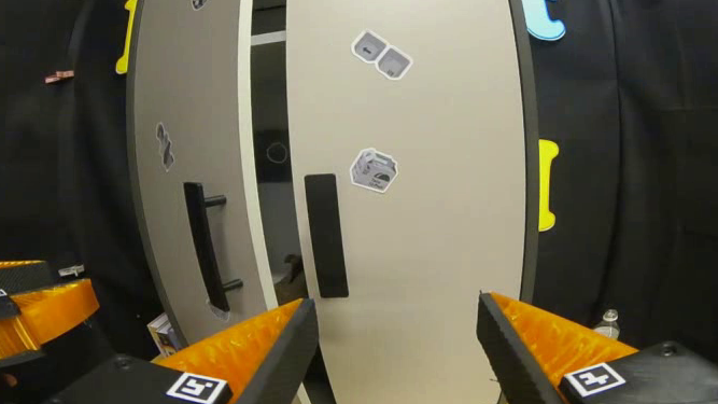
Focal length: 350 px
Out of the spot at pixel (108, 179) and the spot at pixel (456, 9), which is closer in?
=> spot at pixel (456, 9)
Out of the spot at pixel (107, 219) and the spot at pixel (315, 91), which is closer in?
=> spot at pixel (315, 91)
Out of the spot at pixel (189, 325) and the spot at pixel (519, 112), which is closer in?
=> spot at pixel (519, 112)
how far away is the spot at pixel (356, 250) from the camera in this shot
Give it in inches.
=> 14.4
